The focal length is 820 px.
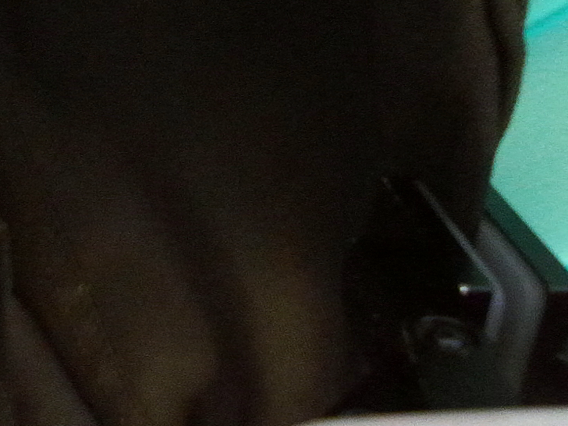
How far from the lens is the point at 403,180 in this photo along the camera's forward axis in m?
0.157

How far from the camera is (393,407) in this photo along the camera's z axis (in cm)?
11.6

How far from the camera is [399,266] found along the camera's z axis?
0.146 metres

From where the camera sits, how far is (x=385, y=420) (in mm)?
87

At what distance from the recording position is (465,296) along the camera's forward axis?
0.419ft

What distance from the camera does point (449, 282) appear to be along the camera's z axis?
5.19 inches

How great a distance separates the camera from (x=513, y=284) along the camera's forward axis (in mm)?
136

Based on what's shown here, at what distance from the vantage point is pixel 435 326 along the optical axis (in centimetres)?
12.5
